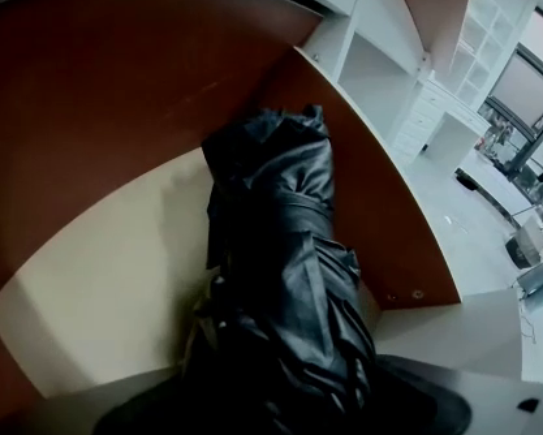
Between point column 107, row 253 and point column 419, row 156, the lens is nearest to point column 107, row 253.
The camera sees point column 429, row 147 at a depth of 201.5cm.
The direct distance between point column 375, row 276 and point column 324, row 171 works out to 14.3cm.
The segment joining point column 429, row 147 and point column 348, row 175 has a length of 276.4cm.
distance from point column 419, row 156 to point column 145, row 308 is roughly 262.4cm
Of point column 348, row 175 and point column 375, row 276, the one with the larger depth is point column 375, row 276.
